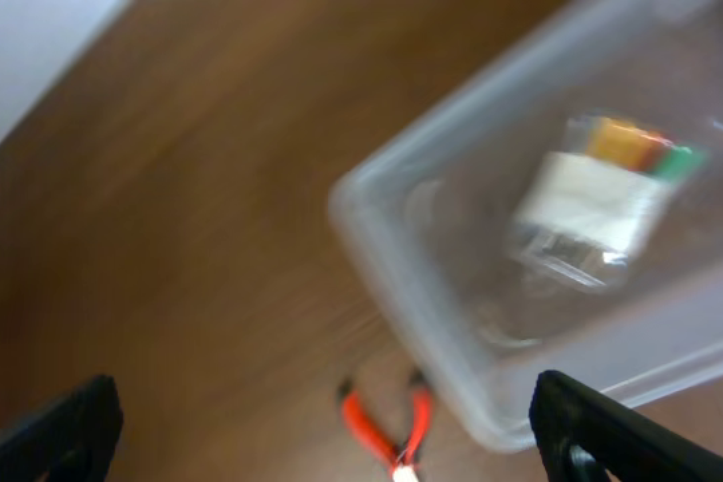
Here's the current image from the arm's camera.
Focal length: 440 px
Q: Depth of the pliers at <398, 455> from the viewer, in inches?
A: about 14.4 inches
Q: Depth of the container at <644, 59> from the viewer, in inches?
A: about 11.2 inches
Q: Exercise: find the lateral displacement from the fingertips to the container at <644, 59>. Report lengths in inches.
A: right: 8.2 inches
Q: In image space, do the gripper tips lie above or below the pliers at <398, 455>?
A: above
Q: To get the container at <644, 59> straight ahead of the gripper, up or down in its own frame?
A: up
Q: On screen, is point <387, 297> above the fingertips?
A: yes
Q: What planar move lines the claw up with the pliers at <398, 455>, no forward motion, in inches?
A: right: 2.3 inches; down: 9.9 inches
